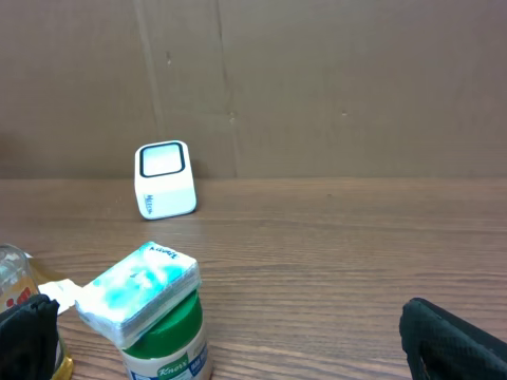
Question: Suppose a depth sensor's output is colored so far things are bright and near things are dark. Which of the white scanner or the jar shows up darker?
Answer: The jar

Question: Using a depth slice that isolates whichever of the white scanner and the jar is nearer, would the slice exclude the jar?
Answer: No

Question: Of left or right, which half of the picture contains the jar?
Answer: Left

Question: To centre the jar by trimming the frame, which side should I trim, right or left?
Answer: Right

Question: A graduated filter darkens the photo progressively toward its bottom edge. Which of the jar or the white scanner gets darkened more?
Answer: The jar

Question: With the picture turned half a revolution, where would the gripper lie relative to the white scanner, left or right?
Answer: Left

